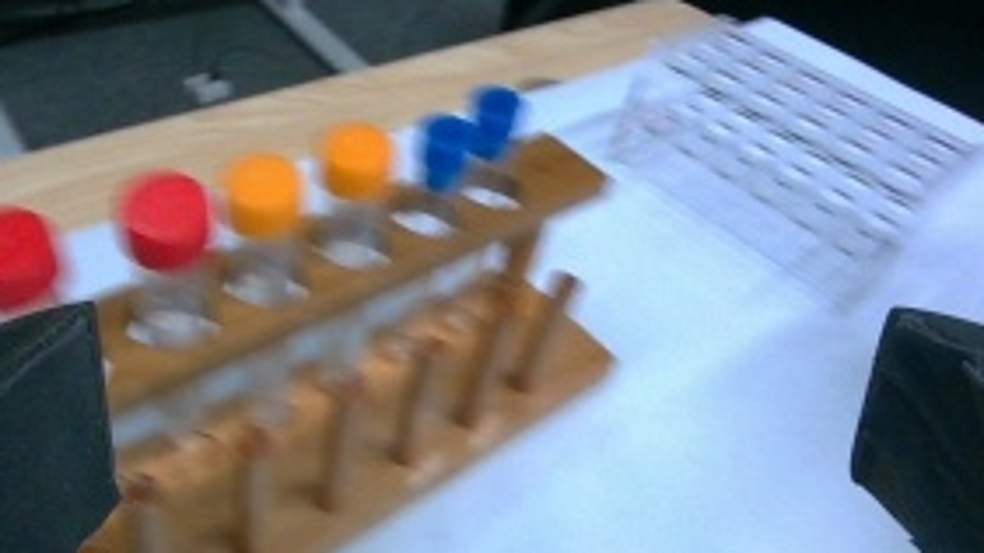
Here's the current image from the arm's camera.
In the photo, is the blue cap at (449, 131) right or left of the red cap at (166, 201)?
right
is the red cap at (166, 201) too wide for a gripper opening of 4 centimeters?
No.
